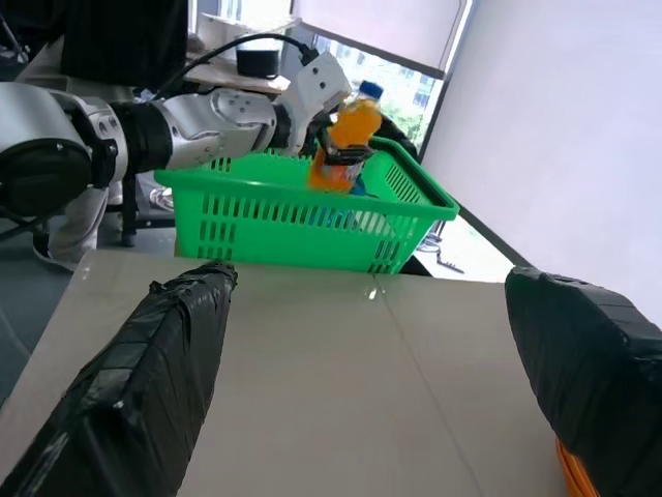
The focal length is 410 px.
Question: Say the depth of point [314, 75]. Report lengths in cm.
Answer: 41.1 cm.

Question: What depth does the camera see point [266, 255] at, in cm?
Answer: 53.6 cm.

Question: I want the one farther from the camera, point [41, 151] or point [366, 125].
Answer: Point [366, 125].

